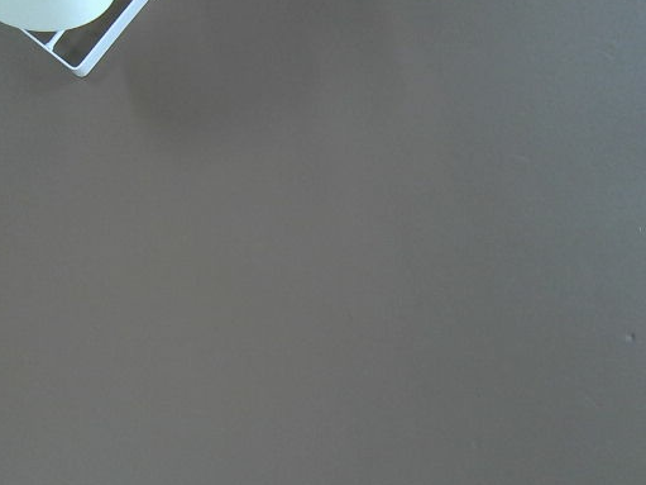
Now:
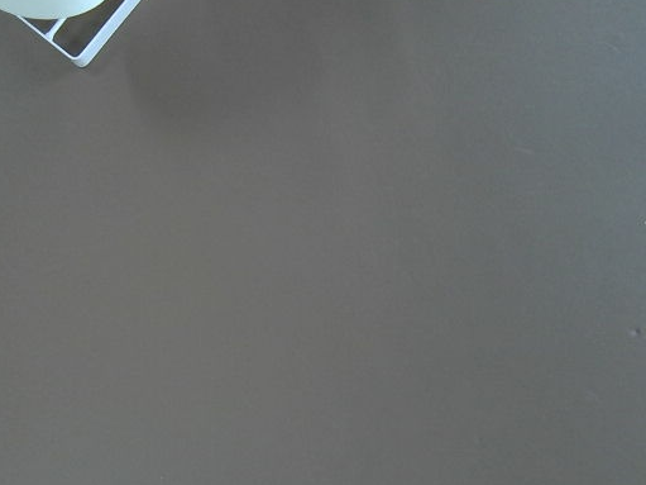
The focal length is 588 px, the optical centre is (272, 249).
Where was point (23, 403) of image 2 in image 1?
[23, 410]
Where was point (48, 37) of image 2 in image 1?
[48, 47]
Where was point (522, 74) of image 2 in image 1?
[517, 82]
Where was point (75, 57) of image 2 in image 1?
[74, 67]
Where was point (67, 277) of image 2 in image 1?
[67, 285]
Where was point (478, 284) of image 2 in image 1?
[475, 290]
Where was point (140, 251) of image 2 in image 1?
[140, 258]
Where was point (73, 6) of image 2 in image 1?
[73, 18]
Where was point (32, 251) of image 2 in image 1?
[32, 259]
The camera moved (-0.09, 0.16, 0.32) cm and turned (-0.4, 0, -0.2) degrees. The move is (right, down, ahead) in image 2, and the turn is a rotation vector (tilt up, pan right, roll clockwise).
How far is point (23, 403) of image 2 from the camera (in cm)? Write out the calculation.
Match in image 1: (23, 410)
Lens distortion: small
With the camera's turn undone = (23, 410) rotated by (0.4, 0, 0.2) degrees = (23, 405)
Disparity in y = 405 − 403 = 2 px, too small to triangulate
Depth ≈ 37.3 cm
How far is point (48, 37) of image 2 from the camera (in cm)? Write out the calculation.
Match in image 1: (48, 47)
Lens distortion: small
With the camera's turn undone = (48, 47) rotated by (0.4, 0, 0.2) degrees = (48, 42)
Disparity in y = 42 − 37 = 5 px, too small to triangulate
Depth ≈ 37.0 cm
